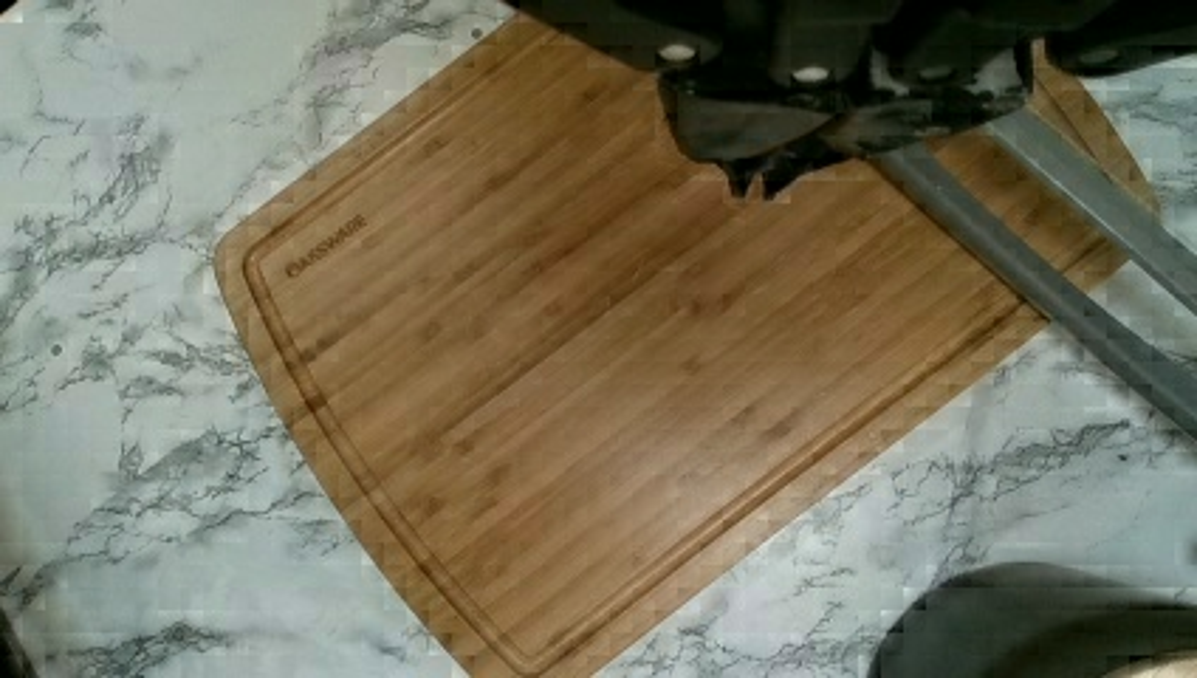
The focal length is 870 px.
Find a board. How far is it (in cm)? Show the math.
Position in the image: (608, 394)
Edges: (431, 80), (776, 530)
Size in pixels = √((776 - 431)² + (530 - 80)²) = 567 px
Physical size ≈ 29.9 cm
Distance from the camera = focal length × physical size / size in pixels = 870 × 29.9 / 567 = 45.9 cm
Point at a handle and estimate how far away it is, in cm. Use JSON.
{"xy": [1045, 283], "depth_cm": 40.4}
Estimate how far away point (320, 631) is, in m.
0.441
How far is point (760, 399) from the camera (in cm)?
42.8
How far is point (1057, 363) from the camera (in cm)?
43.3
